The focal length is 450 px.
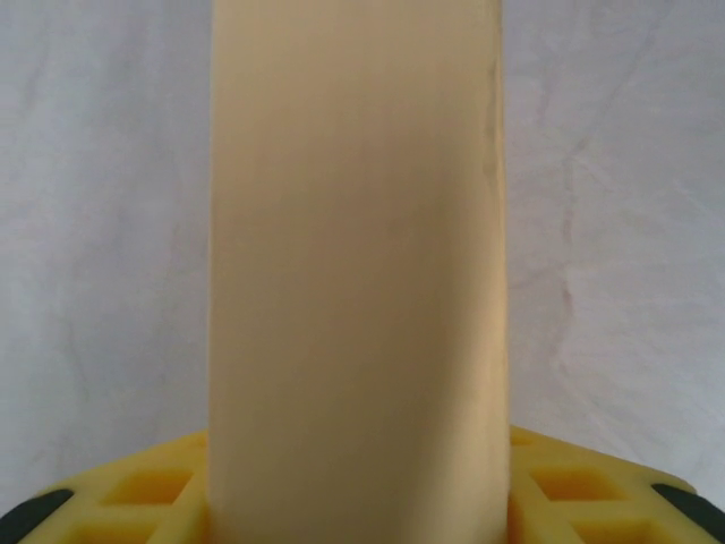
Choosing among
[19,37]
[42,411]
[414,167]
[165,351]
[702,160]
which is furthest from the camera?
[19,37]

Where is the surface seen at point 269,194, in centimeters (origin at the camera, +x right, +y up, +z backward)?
(-1.2, 1.1, -6.2)

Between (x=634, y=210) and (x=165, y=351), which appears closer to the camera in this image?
(x=634, y=210)

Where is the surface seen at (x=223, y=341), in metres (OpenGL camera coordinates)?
(-0.018, -0.009, -0.062)

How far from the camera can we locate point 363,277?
0.06 m

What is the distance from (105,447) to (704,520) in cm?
22.8

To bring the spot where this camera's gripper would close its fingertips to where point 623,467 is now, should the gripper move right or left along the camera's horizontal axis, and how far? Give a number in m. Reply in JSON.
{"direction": "right", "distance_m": 0.041}

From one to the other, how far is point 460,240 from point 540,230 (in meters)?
0.10

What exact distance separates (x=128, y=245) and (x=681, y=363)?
0.22 metres

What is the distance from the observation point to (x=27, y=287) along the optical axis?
0.23 metres

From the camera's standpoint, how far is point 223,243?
0.06m

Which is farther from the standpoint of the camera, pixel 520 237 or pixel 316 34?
pixel 520 237

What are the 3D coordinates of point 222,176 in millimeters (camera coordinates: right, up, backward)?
(-19, 14, -62)

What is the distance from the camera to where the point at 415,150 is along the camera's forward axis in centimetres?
6.1

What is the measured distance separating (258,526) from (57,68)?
0.880 ft

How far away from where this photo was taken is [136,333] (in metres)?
0.20

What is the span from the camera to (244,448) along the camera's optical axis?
6.1 cm

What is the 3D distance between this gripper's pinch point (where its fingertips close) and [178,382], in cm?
13.1

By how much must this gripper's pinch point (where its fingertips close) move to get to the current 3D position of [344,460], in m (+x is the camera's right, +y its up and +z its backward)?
(-0.002, 0.010, 0.033)

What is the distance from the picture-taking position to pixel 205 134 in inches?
7.81

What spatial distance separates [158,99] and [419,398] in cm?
20.7

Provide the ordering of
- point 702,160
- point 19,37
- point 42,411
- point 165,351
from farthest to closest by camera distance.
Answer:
point 19,37 → point 42,411 → point 165,351 → point 702,160

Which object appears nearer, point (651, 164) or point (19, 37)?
point (651, 164)

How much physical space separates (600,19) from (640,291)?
9.1 cm

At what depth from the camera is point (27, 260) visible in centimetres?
23.3

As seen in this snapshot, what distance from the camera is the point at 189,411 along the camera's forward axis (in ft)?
0.63

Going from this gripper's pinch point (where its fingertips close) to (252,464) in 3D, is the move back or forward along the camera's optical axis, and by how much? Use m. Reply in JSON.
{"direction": "back", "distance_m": 0.032}
